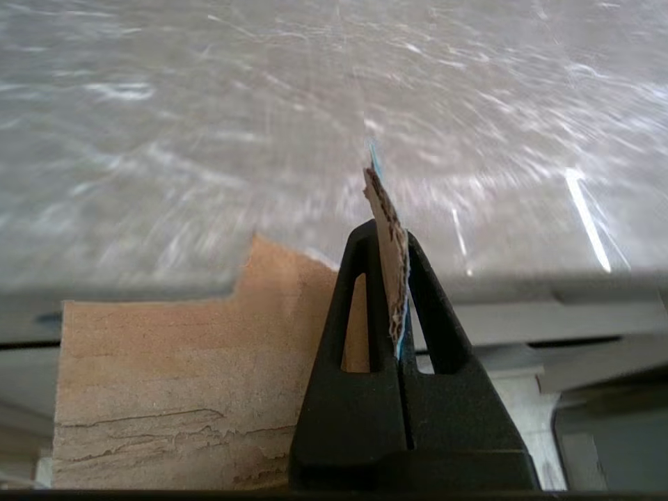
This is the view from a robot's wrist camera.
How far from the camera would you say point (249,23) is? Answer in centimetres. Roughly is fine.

Roughly 37 centimetres.

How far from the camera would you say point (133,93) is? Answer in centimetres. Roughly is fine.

Roughly 31 centimetres.

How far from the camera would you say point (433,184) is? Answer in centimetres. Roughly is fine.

Roughly 33 centimetres.

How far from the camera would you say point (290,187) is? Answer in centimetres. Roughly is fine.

Roughly 30 centimetres.

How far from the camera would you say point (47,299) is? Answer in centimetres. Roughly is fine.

Roughly 24 centimetres.

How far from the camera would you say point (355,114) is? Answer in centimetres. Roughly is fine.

Roughly 35 centimetres.

